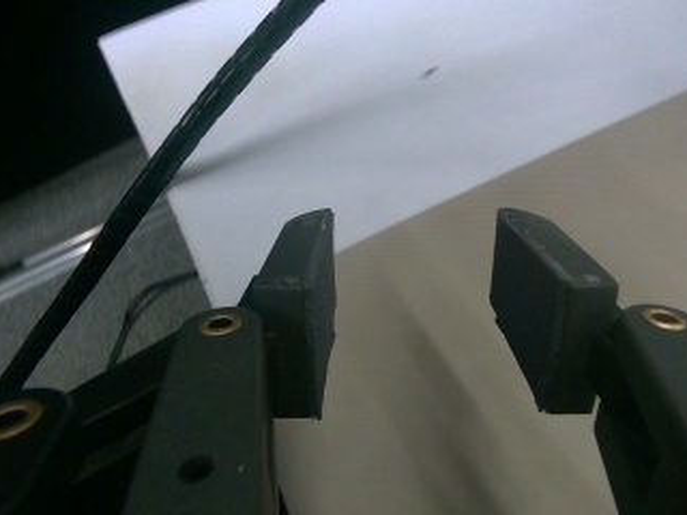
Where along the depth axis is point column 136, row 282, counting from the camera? 115.8 cm
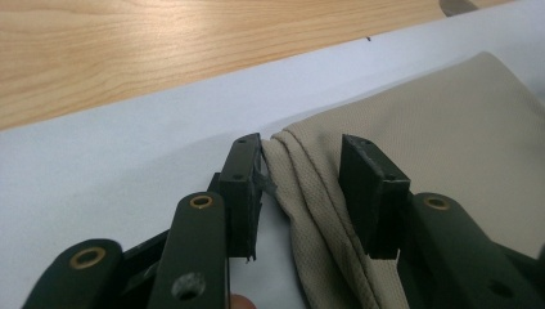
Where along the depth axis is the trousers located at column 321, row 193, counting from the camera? 9.5 cm
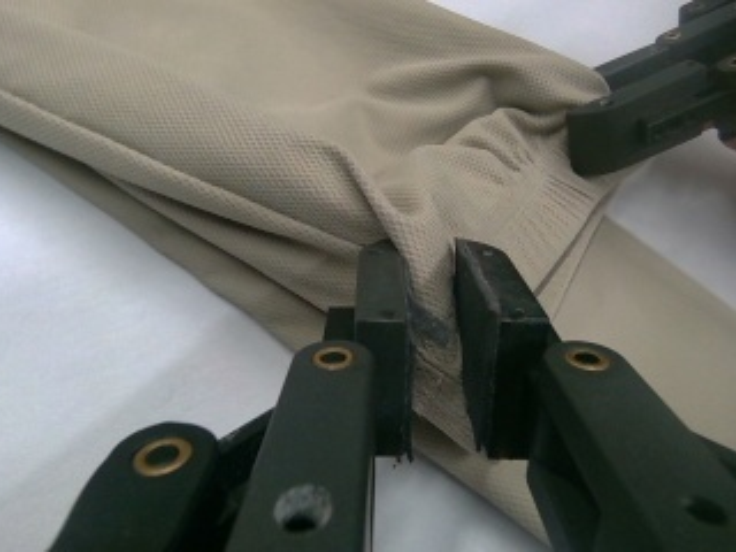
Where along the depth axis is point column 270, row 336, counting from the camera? 12.5 cm
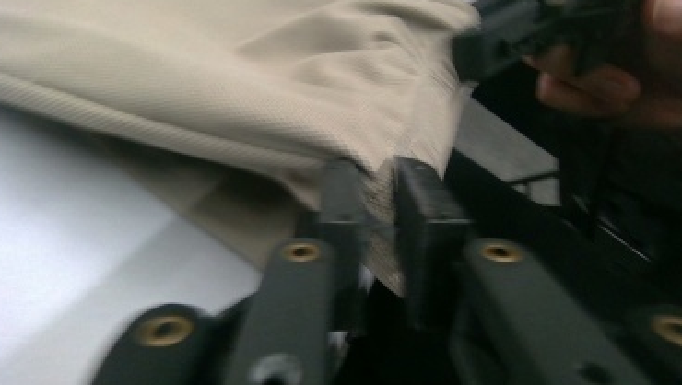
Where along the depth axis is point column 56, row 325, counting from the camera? 12.3 cm
